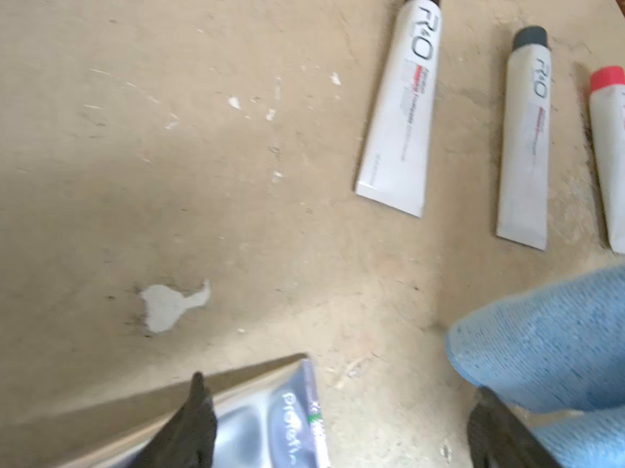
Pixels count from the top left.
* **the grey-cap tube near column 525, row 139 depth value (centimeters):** 27.8
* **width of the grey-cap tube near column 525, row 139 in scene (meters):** 0.038
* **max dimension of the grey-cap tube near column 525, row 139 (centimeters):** 17.2
